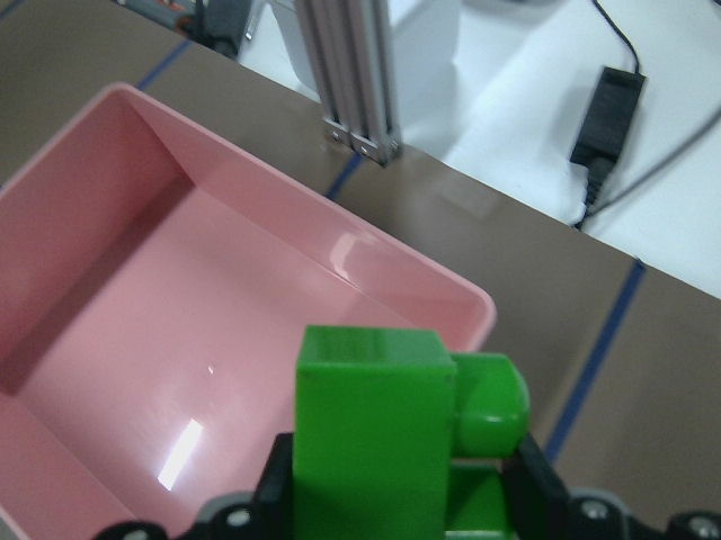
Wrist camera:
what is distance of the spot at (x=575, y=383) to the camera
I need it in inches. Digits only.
14.1
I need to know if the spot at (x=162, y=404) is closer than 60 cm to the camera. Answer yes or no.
yes
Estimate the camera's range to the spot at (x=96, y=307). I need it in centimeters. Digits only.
42.7
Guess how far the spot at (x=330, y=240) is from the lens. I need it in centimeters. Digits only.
36.3
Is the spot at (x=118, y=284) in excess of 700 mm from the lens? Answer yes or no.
no
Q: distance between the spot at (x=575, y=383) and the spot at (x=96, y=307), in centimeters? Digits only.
37.2
